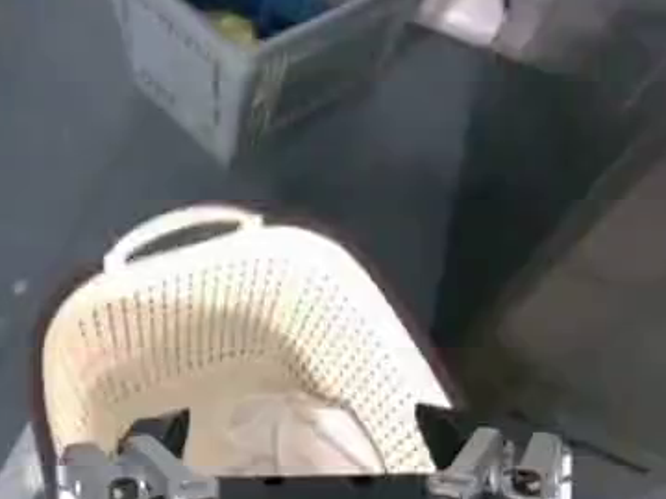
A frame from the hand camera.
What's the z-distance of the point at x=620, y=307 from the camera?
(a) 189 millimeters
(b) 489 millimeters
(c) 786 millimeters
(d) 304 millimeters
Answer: b
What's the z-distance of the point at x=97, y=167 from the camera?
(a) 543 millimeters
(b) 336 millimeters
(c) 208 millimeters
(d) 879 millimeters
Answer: d
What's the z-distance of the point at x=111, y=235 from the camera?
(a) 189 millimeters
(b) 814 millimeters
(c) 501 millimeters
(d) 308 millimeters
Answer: b
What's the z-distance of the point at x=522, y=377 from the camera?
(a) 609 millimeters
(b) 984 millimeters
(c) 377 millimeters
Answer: a
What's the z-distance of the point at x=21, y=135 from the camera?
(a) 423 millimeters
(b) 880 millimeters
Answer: b
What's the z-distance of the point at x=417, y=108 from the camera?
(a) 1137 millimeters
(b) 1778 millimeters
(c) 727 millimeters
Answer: a
